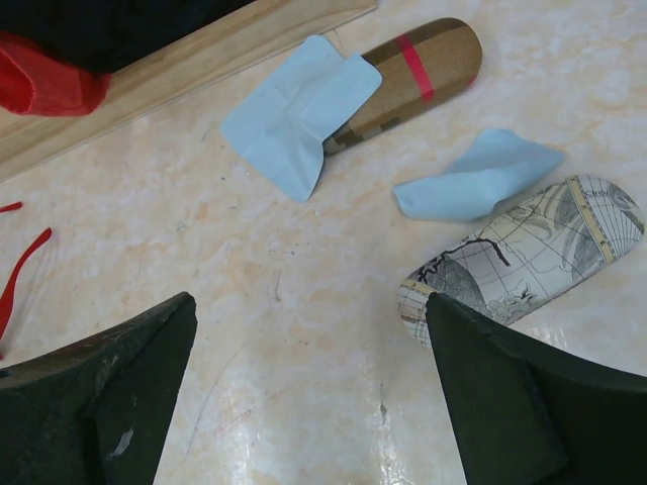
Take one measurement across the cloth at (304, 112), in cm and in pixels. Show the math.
Physical span ≈ 13.0 cm
Edges: (258, 169), (353, 54)
Span in pixels = √((353 - 258)² + (169 - 54)²) = 149 px
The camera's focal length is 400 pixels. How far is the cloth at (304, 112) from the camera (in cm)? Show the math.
Distance = focal length · physical span / span in pixels = 400 · 13.0 / 149 = 34.9 cm
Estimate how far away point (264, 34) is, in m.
0.374
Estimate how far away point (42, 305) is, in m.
0.416
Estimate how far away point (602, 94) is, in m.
0.288
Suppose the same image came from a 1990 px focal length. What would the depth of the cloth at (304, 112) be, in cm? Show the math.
Distance = focal length · physical span / span in pixels = 1990 · 13.0 / 149 = 173.6 cm
